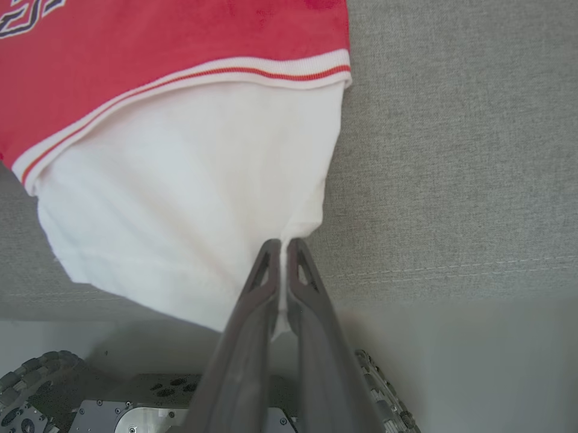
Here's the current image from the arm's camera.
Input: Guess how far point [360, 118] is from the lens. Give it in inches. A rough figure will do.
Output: Its depth is about 6 in.
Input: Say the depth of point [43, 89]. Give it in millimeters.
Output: Roughly 162 mm.
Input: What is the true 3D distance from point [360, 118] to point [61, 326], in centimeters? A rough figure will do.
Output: About 25 cm.
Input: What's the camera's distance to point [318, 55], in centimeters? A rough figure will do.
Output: Close to 16 cm.
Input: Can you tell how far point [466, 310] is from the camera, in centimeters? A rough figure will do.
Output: About 17 cm from the camera.
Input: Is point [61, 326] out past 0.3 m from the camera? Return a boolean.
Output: False
